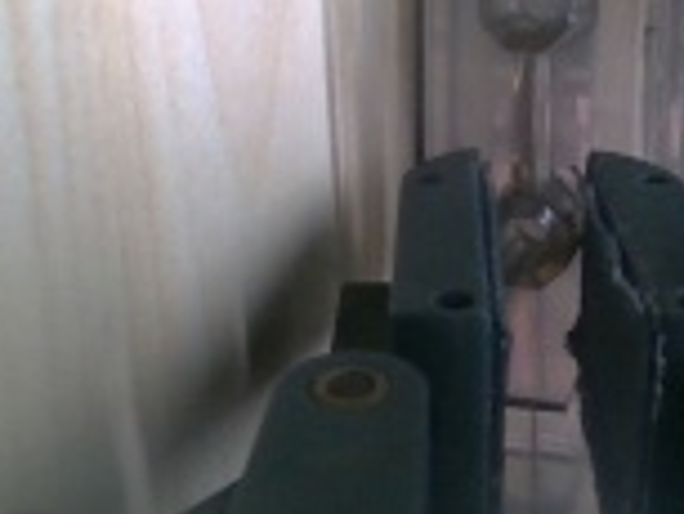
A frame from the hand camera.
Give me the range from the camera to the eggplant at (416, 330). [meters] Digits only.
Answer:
no eggplant in this image
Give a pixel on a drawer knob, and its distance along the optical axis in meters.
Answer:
(534, 225), 0.103 metres
